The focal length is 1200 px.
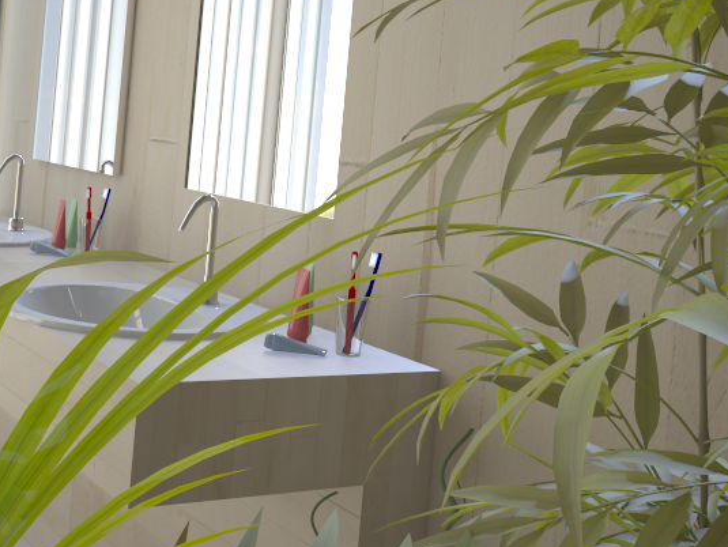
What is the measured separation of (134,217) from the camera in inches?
120

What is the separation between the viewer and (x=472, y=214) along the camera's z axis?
6.33ft

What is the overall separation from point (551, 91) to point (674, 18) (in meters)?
0.08

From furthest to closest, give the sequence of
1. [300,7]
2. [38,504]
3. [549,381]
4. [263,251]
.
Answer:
[300,7]
[549,381]
[38,504]
[263,251]

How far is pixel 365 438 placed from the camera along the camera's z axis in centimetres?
193

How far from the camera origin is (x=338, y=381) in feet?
6.20

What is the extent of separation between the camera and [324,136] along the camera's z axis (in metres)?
2.31

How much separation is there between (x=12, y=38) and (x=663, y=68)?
357 cm

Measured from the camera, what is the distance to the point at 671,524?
2.06 ft

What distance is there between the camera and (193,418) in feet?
5.76

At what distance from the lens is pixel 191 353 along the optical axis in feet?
6.39

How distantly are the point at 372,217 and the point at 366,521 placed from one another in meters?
0.53

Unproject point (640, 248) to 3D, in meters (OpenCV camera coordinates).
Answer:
(0.37, -0.04, 1.64)

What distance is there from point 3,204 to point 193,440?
2402 mm

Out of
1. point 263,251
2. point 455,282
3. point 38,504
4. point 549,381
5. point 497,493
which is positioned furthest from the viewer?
point 455,282

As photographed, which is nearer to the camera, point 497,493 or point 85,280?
point 497,493

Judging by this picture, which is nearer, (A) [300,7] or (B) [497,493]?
(B) [497,493]

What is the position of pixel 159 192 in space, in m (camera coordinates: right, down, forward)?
(-0.50, -0.20, 2.91)

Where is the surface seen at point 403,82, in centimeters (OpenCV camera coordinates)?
(7, -33, 209)

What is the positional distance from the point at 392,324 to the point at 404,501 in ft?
0.98

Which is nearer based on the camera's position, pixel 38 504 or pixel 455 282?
pixel 38 504

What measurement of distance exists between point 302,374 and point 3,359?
65 centimetres

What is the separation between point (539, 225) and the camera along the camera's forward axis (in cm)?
180
